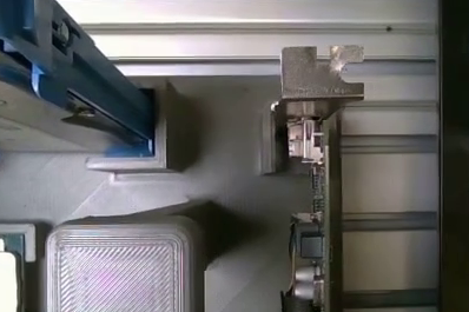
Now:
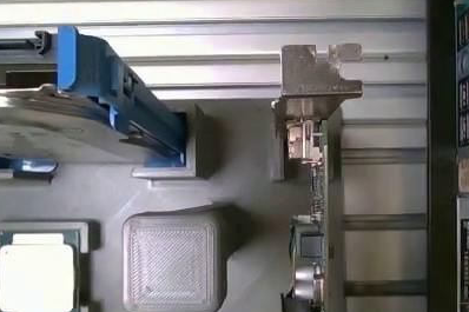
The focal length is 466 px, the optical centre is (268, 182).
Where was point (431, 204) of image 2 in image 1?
[443, 200]
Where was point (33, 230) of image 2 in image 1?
out of view
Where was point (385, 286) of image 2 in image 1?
[390, 296]
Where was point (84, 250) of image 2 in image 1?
[30, 258]
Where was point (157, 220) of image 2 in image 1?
[100, 232]
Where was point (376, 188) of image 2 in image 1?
[379, 182]
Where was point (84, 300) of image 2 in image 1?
out of view
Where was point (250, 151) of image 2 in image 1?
[231, 138]
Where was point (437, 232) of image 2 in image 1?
[451, 233]
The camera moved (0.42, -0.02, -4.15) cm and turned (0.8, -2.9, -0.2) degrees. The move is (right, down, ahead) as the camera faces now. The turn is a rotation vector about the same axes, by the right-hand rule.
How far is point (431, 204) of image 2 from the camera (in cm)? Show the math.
Same point in image 1: (443, 200)
Lens distortion: small
Corrected for the turn = (443, 200) rotated by (-0.8, 2.9, 0.2) degrees = (471, 208)
Shift in x = 471 − 431 = 40 px
Pixels from centre = 471 − 268 = 203 px
Depth = (focal length × move right − pixels from centre × move ahead) / shift = (466 × 0.42 − 203 × (-4.15)) / 40 = (195.72 − (-842.45)) / 40 = 1038.17 / 40 = 26.0 cm
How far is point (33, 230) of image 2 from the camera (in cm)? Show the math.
Same point in image 1: out of view, so can't triangulate
Depth by eye ≈ 25.8 cm
